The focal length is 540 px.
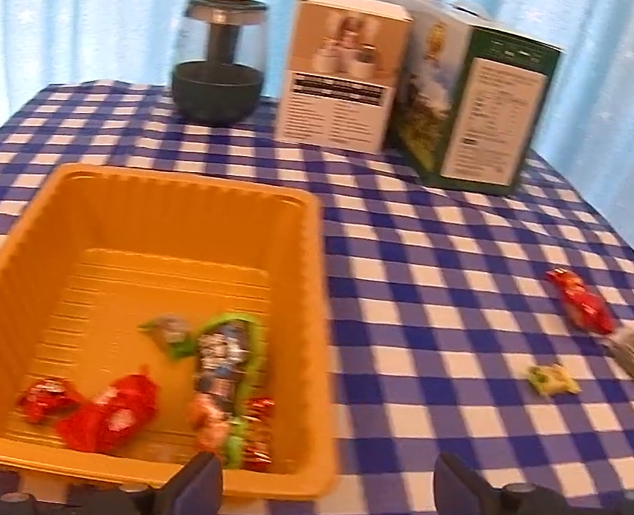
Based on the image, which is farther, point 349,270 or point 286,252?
point 349,270

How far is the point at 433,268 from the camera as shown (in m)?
0.50

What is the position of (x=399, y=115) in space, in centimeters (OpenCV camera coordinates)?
(11.1, -19.6, 72.3)

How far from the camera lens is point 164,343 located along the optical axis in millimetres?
349

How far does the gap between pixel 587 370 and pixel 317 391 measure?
0.28m

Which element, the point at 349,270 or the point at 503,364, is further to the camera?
the point at 349,270

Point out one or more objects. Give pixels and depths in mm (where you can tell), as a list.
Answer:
- small yellow-green candy (551,378): 387 mm
- green-edged packet (225,351): 324 mm
- green box (480,103): 584 mm
- red packet (582,300): 450 mm
- dark glass jar (219,63)
- white box (345,70): 632 mm

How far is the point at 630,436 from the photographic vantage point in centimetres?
36.2

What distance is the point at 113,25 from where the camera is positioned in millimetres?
929

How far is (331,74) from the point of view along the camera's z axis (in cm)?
63.4

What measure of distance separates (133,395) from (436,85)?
1.614 feet

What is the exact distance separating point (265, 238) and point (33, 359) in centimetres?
20.4

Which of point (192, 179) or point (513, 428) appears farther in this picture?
point (192, 179)

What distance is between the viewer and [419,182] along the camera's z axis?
2.117ft

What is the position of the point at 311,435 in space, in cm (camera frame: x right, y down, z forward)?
(-0.3, 8.3, 24.6)

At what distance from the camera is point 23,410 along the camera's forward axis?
284mm

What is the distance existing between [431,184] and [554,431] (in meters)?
0.35

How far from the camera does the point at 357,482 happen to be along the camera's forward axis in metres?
0.30
